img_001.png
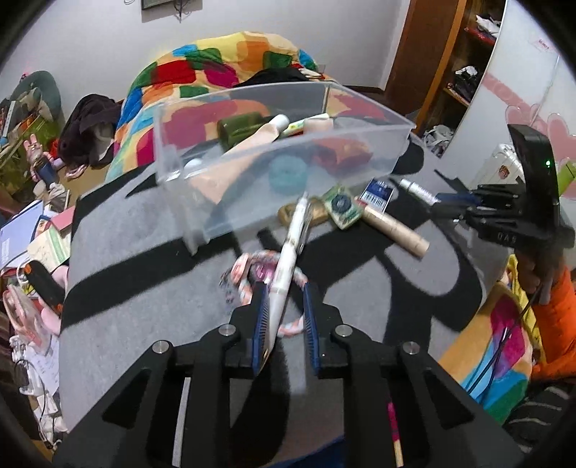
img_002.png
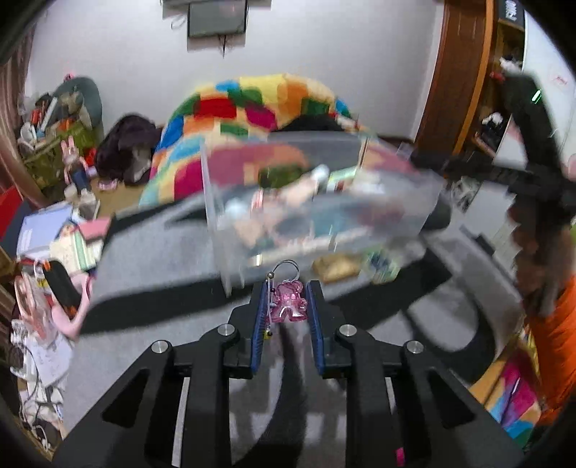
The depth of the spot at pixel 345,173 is 0.32 meters.
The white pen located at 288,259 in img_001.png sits 0.15 meters from the camera.
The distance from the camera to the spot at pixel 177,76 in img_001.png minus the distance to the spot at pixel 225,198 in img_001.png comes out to 0.39 meters.
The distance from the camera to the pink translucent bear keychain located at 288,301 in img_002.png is 0.11 meters.
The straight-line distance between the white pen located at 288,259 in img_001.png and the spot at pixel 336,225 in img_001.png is 0.07 meters.
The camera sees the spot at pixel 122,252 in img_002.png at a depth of 0.19 meters.
